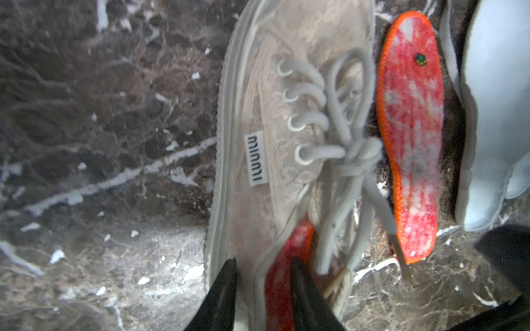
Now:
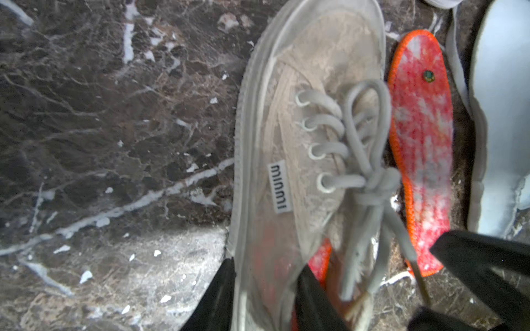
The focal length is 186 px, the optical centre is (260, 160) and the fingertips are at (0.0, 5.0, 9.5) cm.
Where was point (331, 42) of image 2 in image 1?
[318, 12]
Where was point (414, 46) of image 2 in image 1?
[407, 28]
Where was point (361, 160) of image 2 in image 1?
[341, 130]
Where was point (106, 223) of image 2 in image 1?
[78, 200]
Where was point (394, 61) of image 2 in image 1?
[386, 43]
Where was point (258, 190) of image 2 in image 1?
[237, 164]
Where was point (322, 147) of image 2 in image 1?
[302, 118]
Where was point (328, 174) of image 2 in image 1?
[307, 145]
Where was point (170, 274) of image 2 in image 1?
[148, 255]
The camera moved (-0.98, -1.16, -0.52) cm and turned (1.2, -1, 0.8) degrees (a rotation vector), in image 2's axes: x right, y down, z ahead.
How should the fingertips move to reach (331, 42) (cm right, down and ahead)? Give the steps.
Same point in image 1: (318, 12)
Lens distortion: small
Without the rotation = (318, 12) rotated by (-1.2, 1, -0.8) degrees = (319, 17)
Shift in y = 17 - 42 = -25 px
Pixels from centre = 17 - 160 = -143 px
Depth = (focal length * move down - pixels from centre * move ahead) / shift = (186 * (-1.16) - (-143) * (-0.52)) / (-25) = (-215.76 - 74.36) / (-25) = -290.12 / (-25) = 11.6 cm
Right of the camera ~ 4.5 cm
Down from the camera ~ -6.9 cm
From the fingertips = (right, down, depth) - fingertips = (4.5, -6.9, 11.6) - (0.0, 5.0, 9.5) = (4.5, -11.9, 2.1) cm
Would the fingertips close on that exact spot? no
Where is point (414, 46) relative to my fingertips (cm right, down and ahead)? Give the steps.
Same point in image 1: (407, 28)
Lens distortion: small
Without the rotation = (407, 28) rotated by (-1.2, 1, -0.8) degrees = (408, 30)
Shift in y = 30 - 46 = -16 px
Pixels from centre = 30 - 160 = -130 px
Depth = (focal length * move down - pixels from centre * move ahead) / shift = (186 * (-1.16) - (-130) * (-0.52)) / (-16) = (-215.76 - 67.6) / (-16) = -283.36 / (-16) = 17.7 cm
Right of the camera ~ 14.8 cm
Down from the camera ~ -10.1 cm
From the fingertips = (right, down, depth) - fingertips = (14.8, -10.1, 17.7) - (0.0, 5.0, 9.5) = (14.8, -15.1, 8.2) cm
Would the fingertips close on that exact spot? no
